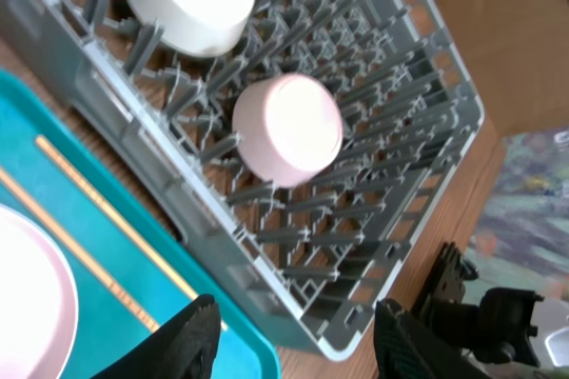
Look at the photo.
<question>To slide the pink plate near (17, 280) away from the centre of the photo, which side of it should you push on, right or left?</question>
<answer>right</answer>
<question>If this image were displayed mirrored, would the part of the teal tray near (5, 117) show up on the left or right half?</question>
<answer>right</answer>
